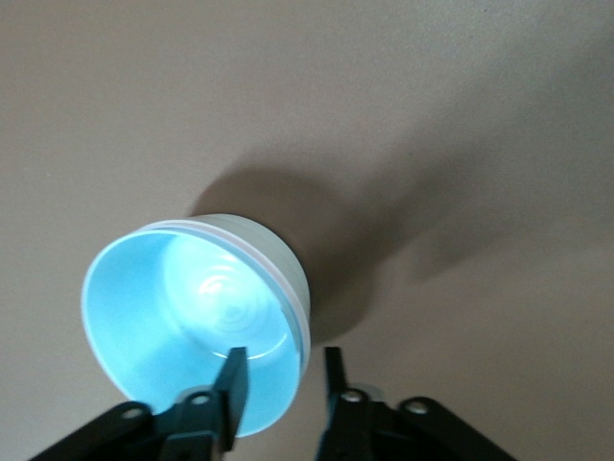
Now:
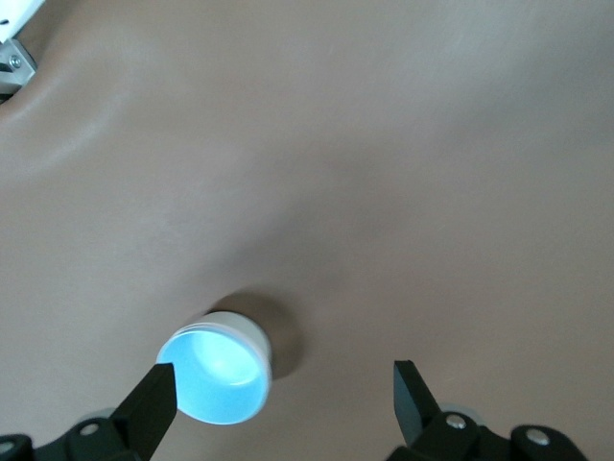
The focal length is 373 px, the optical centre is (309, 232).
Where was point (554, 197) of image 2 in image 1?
out of view
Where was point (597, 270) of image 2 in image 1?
out of view
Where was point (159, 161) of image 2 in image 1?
out of view
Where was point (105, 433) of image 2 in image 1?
on the gripper
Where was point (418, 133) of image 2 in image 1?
out of view
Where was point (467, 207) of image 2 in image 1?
out of view
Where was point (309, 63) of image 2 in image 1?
out of view
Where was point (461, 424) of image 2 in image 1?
on the gripper
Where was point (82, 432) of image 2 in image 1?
on the gripper
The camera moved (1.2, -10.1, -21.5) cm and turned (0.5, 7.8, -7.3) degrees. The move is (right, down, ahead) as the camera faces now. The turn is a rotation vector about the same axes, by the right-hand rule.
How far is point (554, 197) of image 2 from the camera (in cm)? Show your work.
Match in image 1: out of view, so can't triangulate
Depth by eye ~ 33.4 cm
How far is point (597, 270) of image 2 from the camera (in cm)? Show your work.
Match in image 1: out of view, so can't triangulate
Depth by eye ~ 34.8 cm
